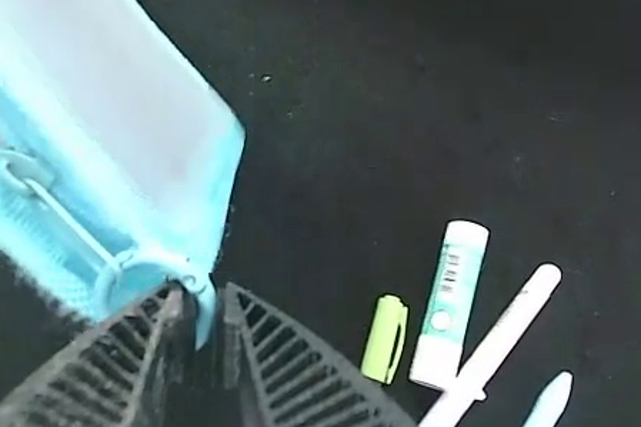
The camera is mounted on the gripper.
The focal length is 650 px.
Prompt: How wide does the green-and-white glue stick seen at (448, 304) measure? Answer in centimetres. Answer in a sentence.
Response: The green-and-white glue stick seen at (448, 304) has a width of 2.0 cm.

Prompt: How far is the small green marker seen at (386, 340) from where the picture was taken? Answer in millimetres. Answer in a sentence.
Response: The camera sees the small green marker seen at (386, 340) at a depth of 309 mm.

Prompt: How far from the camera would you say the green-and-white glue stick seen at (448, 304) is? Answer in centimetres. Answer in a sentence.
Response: The distance from the camera to the green-and-white glue stick seen at (448, 304) is 31.3 cm.

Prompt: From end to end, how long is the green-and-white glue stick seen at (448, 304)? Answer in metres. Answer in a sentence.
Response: The longest visible dimension of the green-and-white glue stick seen at (448, 304) is 0.083 m.

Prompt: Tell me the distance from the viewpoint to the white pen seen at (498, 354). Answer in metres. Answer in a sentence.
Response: The white pen seen at (498, 354) has a depth from the camera of 0.314 m.

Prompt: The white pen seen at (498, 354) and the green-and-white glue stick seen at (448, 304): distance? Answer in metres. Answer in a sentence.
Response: In the real scene, the white pen seen at (498, 354) and the green-and-white glue stick seen at (448, 304) are separated by 0.034 m, point to point.

